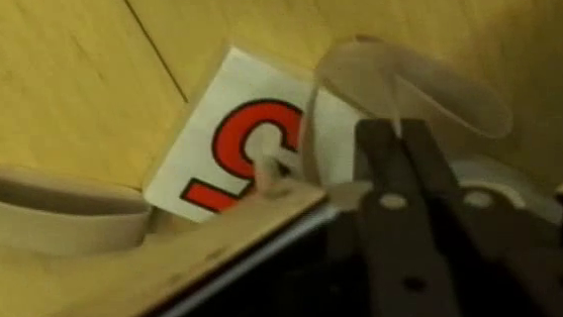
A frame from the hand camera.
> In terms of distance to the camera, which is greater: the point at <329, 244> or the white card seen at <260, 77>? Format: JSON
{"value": "white card seen at <260, 77>"}
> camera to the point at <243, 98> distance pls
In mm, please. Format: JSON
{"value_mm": 201}
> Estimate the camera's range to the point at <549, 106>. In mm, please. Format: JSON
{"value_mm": 222}
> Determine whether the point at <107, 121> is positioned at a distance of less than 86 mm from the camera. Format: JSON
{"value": false}
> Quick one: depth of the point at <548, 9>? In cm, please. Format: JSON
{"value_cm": 20.4}
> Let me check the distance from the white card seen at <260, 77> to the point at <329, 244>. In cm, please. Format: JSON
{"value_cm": 8.3}
